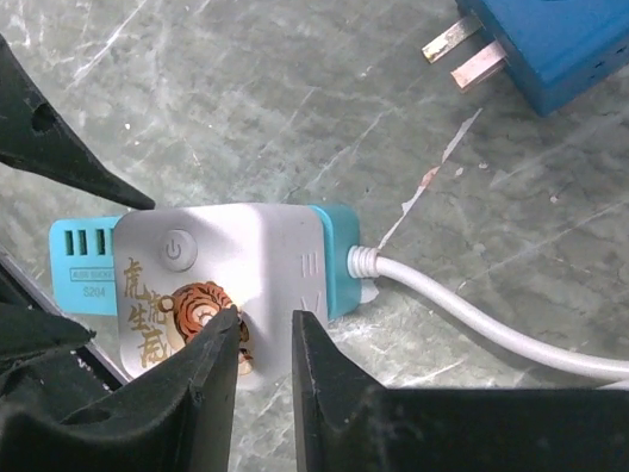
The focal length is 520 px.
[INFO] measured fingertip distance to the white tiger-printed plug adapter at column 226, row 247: 0.025m
